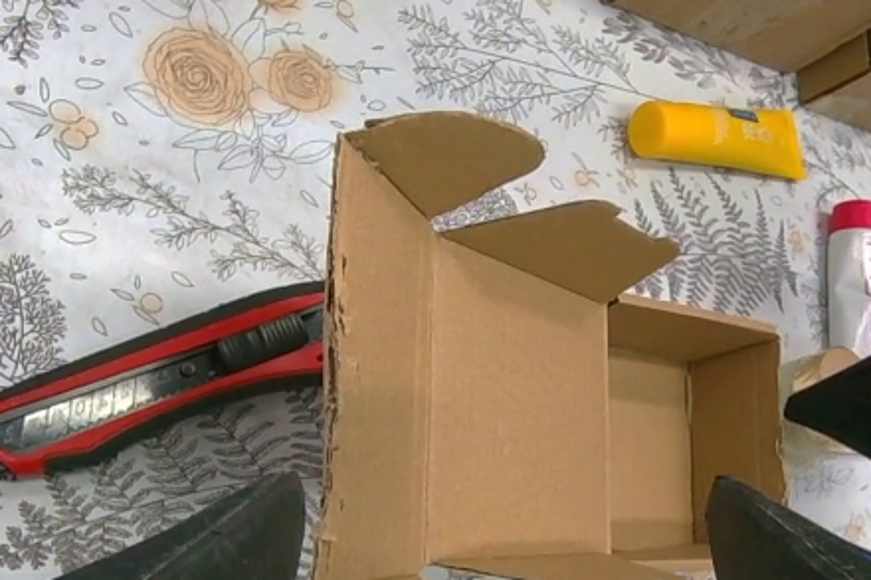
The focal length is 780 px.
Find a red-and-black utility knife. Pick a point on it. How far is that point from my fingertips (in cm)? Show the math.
Where the fingertips would meet: at (505, 497), depth ~ 14.9 cm
Red-and-black utility knife: at (78, 414), depth ~ 24.6 cm
Forward = object depth - fingertip depth = 24.6 - 14.9 = 9.7 cm
Right of the fingertips ~ -13.7 cm
Down from the fingertips ~ -1.4 cm
Straight-line distance = sqrt(forward**2 + right**2 + down**2) = sqrt(9.7**2 + (-13.7)**2 + (-1.4)**2) = 16.8 cm
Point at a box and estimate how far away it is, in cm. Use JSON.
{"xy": [525, 430], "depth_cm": 26.2}
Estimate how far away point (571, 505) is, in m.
0.279
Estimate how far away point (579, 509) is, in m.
0.284
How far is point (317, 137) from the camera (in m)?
0.320
